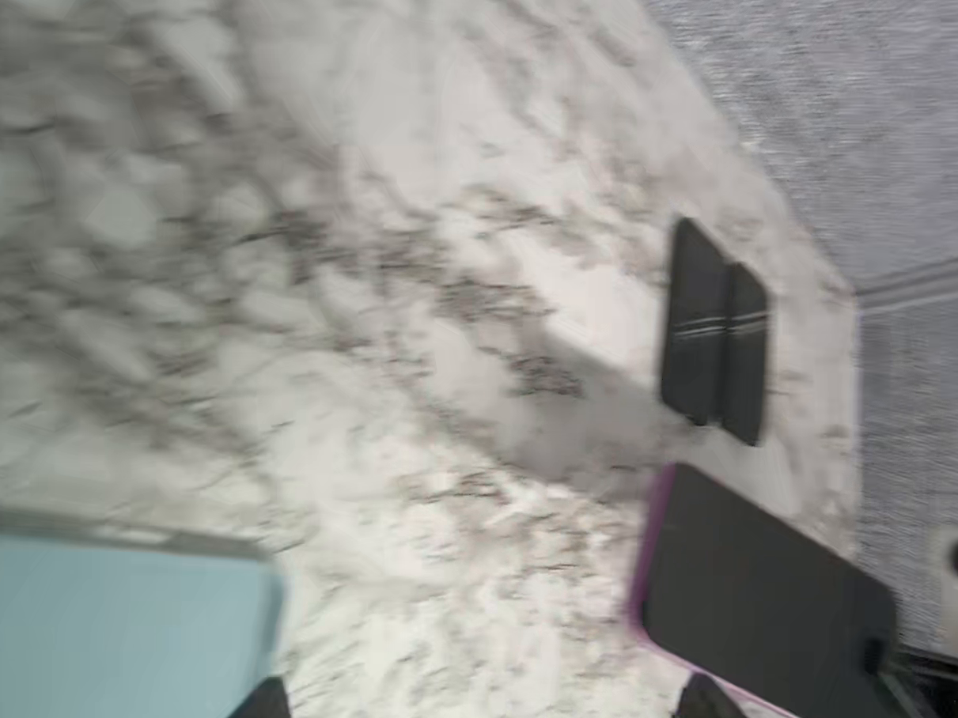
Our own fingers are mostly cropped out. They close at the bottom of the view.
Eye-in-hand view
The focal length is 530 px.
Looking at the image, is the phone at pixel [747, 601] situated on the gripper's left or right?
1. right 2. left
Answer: 1
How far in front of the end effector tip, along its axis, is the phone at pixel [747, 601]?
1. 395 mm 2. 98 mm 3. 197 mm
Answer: 2
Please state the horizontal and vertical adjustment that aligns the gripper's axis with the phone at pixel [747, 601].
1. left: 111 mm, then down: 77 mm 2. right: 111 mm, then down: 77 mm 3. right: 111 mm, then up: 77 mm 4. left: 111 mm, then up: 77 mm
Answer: 2
